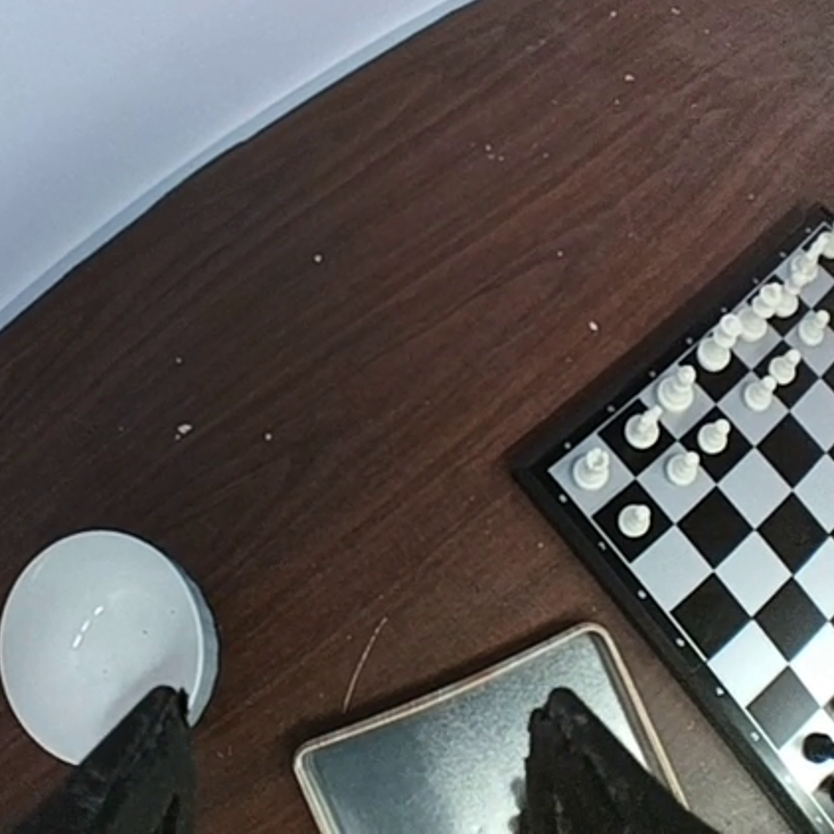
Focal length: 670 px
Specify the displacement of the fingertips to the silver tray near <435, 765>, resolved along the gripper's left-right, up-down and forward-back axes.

Right: 3.8 centimetres, down: 20.9 centimetres and forward: 12.5 centimetres

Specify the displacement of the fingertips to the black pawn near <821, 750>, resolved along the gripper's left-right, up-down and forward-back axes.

Right: 22.6 centimetres, down: 17.5 centimetres and forward: 7.9 centimetres

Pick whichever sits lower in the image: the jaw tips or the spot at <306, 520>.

The jaw tips

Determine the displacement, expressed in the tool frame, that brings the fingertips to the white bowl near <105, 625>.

Left: 13.8 centimetres, down: 17.1 centimetres and forward: 18.0 centimetres

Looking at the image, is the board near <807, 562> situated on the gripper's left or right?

Right

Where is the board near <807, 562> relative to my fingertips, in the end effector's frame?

Right: 22.9 centimetres, down: 11.3 centimetres and forward: 15.4 centimetres

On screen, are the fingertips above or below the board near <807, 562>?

Below

